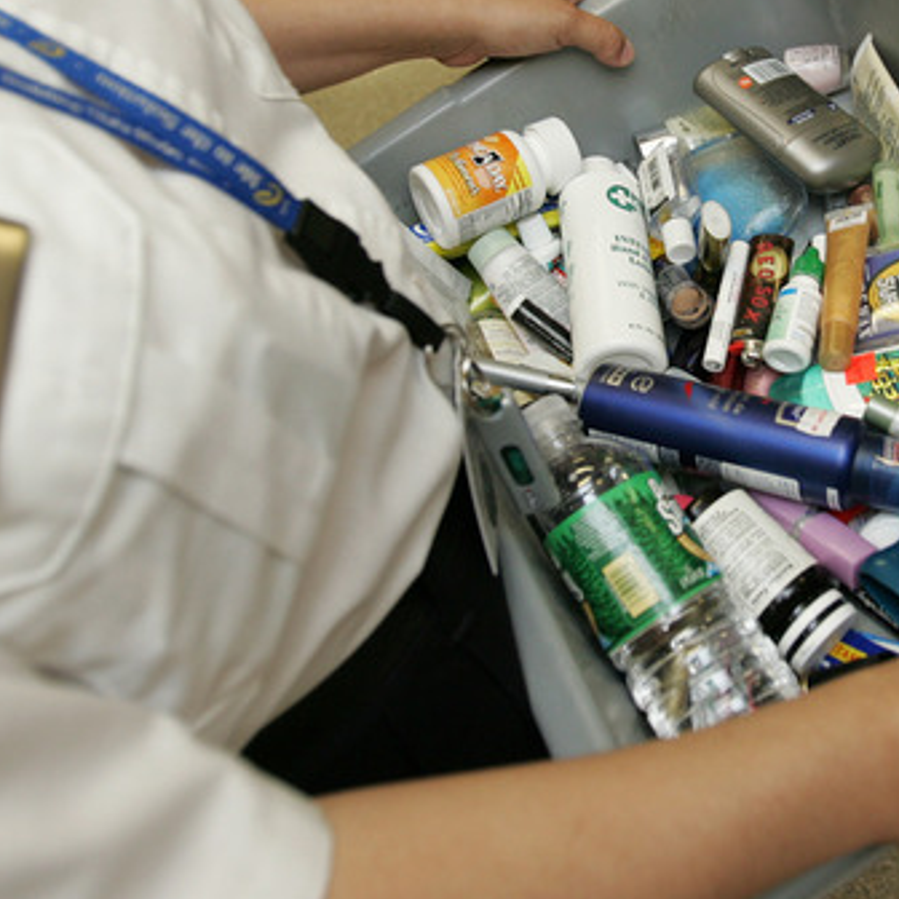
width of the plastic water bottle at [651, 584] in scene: 6.0 centimetres.
